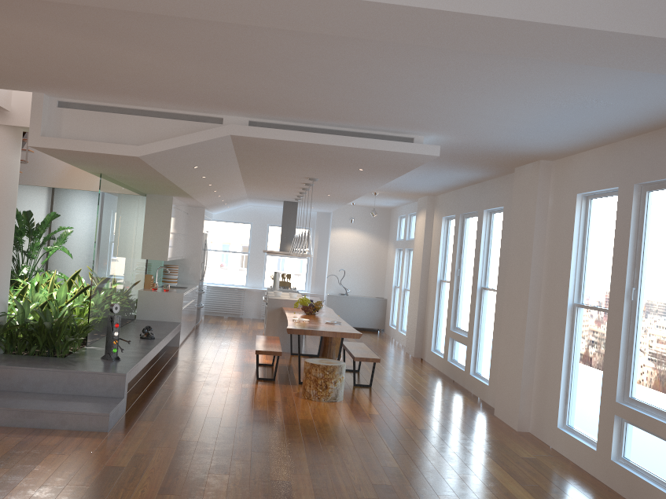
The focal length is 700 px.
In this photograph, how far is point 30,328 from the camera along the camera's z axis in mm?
7365

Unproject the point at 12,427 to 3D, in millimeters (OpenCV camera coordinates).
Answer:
(-2561, 1425, 5574)

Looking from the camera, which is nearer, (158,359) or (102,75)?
(102,75)

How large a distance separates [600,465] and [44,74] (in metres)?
5.13

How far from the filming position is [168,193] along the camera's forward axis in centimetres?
1004

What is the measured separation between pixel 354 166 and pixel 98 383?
325cm

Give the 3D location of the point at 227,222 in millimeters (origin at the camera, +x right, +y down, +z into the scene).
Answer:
(-2388, -605, 15825)

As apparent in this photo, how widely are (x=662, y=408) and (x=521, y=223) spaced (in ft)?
9.18

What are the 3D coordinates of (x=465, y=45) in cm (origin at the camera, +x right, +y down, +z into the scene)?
(62, -96, 326)

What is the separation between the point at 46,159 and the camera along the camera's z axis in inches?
430

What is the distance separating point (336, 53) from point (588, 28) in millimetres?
1427

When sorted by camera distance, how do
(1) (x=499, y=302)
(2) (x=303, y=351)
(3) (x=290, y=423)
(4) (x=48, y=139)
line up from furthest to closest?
1. (2) (x=303, y=351)
2. (1) (x=499, y=302)
3. (3) (x=290, y=423)
4. (4) (x=48, y=139)

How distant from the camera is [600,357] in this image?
578 centimetres

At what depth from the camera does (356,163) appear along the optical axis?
22.8 feet

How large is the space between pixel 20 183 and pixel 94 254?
413cm

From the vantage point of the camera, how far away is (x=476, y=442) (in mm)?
6320

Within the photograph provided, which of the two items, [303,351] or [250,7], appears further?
[303,351]

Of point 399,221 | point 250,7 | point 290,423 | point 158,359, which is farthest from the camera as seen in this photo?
point 399,221

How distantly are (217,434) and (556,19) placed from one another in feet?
14.3

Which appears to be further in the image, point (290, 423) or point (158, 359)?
point (158, 359)

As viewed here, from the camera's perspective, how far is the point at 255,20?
317 centimetres

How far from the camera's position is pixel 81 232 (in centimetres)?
1107

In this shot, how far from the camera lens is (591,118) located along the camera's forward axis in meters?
4.90
